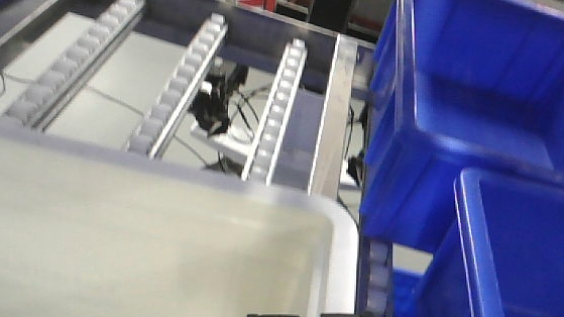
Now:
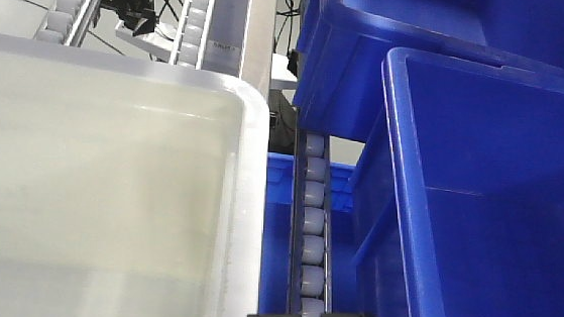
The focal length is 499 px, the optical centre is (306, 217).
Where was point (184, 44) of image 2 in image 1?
[259, 151]
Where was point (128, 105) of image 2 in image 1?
[224, 218]
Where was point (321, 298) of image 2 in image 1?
out of view
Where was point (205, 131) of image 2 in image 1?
[292, 246]
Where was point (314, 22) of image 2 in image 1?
[386, 140]
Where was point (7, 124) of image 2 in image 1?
[111, 227]
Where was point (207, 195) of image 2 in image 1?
[283, 305]
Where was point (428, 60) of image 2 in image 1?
[500, 182]
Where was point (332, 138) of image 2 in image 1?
[394, 246]
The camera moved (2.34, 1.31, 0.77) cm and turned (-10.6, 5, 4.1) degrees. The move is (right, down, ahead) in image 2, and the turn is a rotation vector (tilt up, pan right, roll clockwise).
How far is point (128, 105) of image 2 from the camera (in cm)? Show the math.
Same point in image 1: (224, 218)
Lens distortion: small
Without the rotation = (224, 218) rotated by (10.6, -5, -4.1) degrees = (174, 132)
Disparity in x = 174 - 128 = 46 px
Pixels from centre = 174 - 306 = -132 px
Depth = (focal length · move right - pixels from centre · move ahead) / disparity = (499 · 2.34 - (-132) · 0.77) / 46 = (1167.66 - (-101.64)) / 46 = 1269.3 / 46 = 27.6 cm
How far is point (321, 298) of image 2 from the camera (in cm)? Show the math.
Same point in image 1: out of view, so can't triangulate
Depth ≈ 49.7 cm
